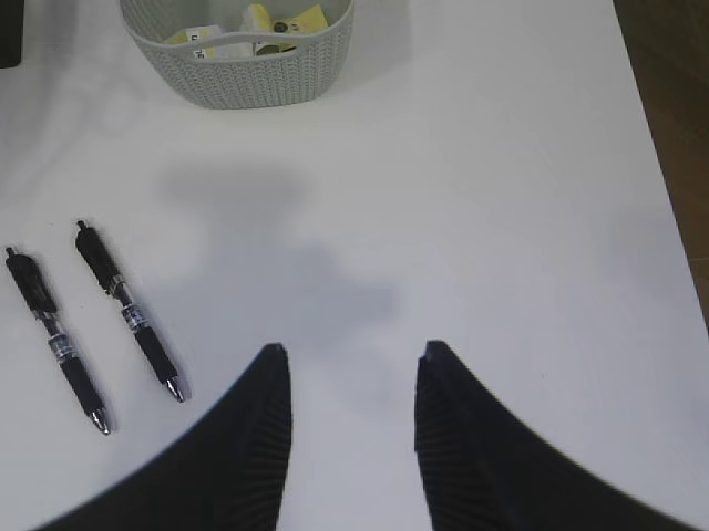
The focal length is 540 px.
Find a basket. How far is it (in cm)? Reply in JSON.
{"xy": [294, 76], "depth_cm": 37.6}
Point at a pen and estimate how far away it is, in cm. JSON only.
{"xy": [23, 268], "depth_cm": 37.0}
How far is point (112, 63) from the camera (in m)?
0.433
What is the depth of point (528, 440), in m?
0.080
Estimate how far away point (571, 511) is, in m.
0.062
